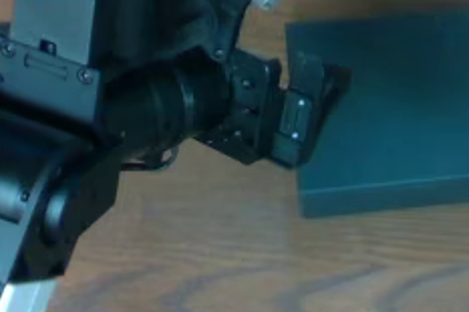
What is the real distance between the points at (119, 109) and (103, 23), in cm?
5.3
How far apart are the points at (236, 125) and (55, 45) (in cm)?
13.8
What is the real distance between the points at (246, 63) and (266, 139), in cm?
4.8
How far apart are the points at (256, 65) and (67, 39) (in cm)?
12.4
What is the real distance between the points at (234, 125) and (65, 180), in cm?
15.3
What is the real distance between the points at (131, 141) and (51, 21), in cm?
8.2
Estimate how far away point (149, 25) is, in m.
0.43
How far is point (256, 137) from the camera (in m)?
0.52
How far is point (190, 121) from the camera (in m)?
0.49
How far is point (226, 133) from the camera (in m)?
0.53
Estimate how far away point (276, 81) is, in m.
0.51
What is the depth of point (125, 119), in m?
0.45
